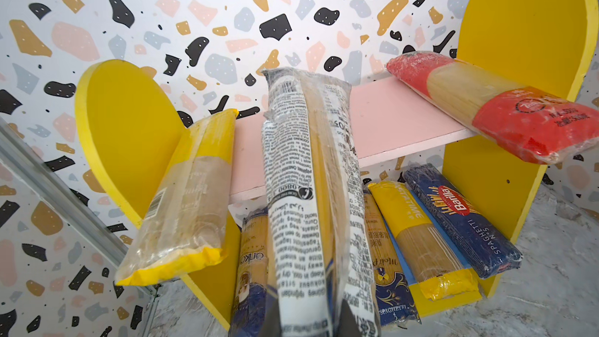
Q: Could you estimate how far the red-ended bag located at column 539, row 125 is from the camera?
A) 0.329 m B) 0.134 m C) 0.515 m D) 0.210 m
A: D
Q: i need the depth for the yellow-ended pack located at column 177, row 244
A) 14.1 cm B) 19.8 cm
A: B
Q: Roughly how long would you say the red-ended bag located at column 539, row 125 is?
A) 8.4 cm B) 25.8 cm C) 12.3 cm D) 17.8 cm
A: B
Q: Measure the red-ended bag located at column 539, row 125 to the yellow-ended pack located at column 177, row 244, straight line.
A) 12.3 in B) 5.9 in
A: A
